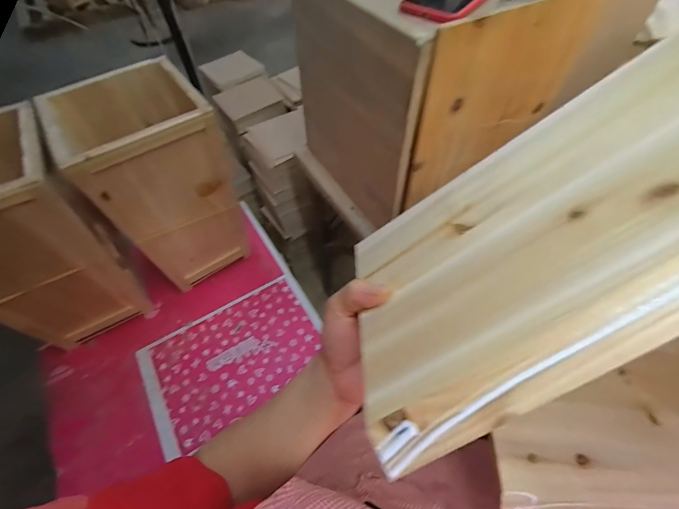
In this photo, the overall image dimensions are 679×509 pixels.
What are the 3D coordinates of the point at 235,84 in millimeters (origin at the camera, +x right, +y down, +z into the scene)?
(-353, -575, 1175)

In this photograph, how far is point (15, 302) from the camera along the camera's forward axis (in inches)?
25.28

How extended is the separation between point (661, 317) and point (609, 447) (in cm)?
40.1

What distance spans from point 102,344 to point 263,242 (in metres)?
0.450

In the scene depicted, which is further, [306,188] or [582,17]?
[306,188]

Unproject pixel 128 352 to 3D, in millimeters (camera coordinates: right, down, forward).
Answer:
(-487, 225, 800)

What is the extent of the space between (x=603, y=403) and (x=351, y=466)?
350 mm

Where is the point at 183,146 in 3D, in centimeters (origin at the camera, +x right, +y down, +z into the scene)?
(-28.0, -19.5, 62.4)

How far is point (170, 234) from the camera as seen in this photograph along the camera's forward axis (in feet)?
2.483

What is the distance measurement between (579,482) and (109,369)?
88.5 cm

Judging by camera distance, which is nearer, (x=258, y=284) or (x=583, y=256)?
(x=583, y=256)

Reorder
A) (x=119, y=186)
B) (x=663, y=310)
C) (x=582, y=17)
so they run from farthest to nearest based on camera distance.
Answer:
(x=119, y=186) > (x=582, y=17) > (x=663, y=310)

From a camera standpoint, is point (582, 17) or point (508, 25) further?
point (582, 17)

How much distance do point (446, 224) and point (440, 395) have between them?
149mm

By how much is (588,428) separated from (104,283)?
877 mm

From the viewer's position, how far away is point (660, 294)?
0.472 feet

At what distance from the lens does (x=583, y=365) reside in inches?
5.90

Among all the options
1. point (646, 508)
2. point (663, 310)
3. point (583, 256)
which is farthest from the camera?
point (646, 508)

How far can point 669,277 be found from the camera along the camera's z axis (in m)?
0.144

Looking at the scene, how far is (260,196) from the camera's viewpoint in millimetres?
1333

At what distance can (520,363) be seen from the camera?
0.528 ft

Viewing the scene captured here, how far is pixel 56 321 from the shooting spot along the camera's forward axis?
734mm

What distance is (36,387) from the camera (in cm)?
105.3
